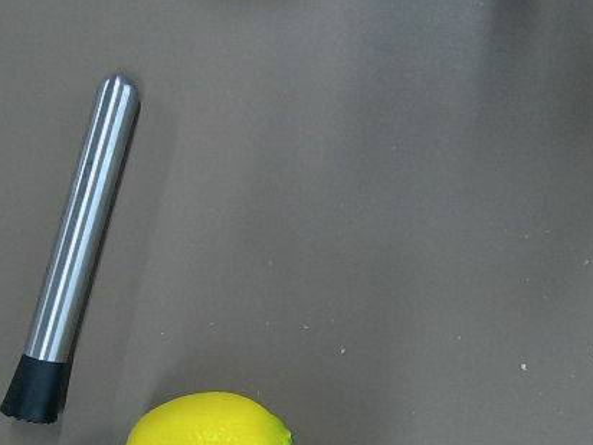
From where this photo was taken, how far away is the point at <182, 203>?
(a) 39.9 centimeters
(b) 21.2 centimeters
(a) 39.9 centimeters
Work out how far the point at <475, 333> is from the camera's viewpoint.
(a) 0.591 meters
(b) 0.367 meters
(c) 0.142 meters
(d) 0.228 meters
(b) 0.367 meters
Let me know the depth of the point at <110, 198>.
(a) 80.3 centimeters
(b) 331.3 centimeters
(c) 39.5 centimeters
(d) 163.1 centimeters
(c) 39.5 centimeters
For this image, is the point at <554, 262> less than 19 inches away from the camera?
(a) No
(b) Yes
(b) Yes
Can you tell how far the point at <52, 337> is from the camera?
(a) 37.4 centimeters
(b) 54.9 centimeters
(a) 37.4 centimeters
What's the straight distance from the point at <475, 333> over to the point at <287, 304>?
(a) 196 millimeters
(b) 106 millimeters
(b) 106 millimeters
